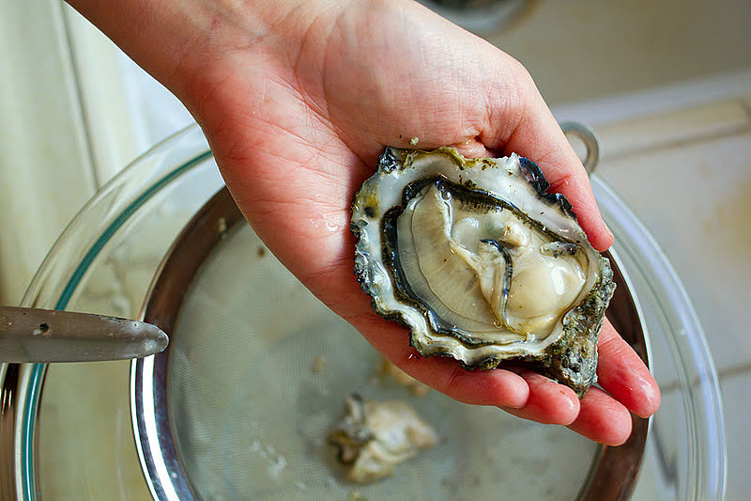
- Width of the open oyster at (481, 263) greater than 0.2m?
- no
